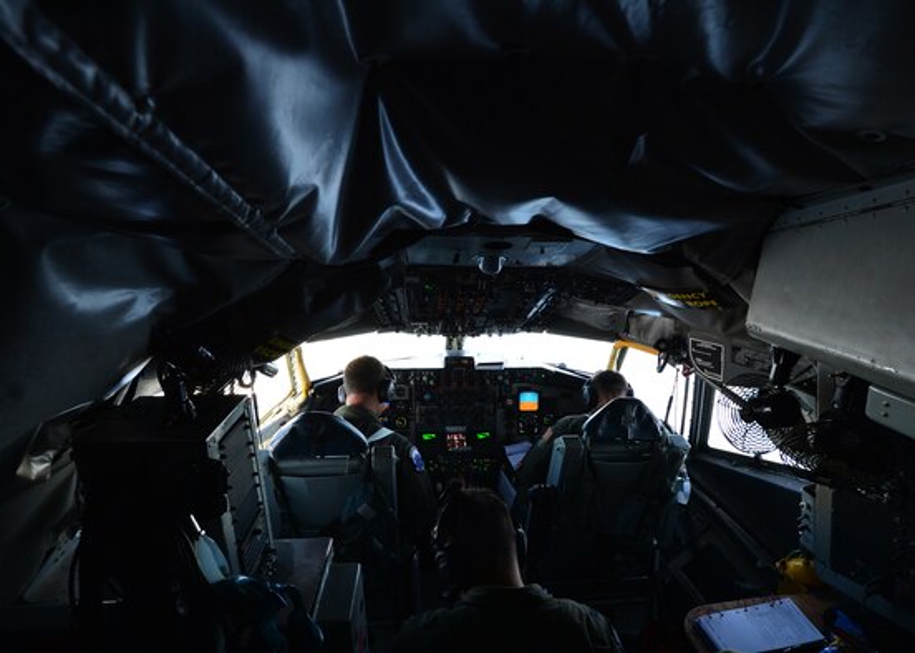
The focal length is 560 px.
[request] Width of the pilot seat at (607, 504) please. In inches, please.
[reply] 21.2 in
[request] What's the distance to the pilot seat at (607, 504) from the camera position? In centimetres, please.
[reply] 252.5 cm
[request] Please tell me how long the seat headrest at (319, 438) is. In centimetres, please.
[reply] 34.9 cm
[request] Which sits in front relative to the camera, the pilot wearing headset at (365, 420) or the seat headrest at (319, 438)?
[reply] the seat headrest
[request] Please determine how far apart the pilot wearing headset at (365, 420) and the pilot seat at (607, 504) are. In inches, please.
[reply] 45.6 in
